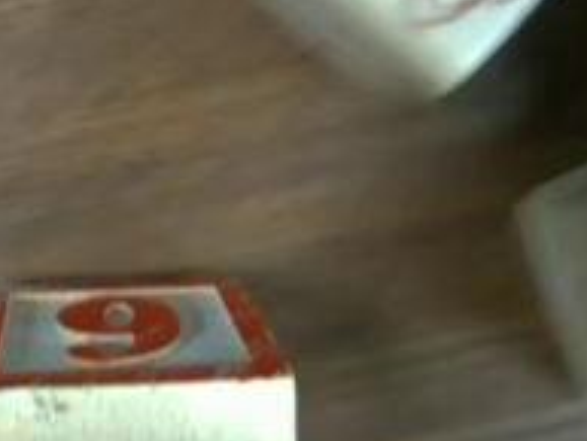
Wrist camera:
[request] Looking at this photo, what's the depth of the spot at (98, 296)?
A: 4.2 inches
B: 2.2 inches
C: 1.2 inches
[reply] A
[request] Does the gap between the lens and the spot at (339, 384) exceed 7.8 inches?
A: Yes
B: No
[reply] B
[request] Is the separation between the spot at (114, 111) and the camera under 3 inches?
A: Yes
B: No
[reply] B
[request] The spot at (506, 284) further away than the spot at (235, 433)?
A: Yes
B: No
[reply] A
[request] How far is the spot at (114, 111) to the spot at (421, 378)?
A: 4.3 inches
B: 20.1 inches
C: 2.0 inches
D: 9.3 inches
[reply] C
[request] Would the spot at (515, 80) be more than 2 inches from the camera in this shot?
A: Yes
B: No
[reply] A
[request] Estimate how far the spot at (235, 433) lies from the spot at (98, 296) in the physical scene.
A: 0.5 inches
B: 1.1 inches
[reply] B
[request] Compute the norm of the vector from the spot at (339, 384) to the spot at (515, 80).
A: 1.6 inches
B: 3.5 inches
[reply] A
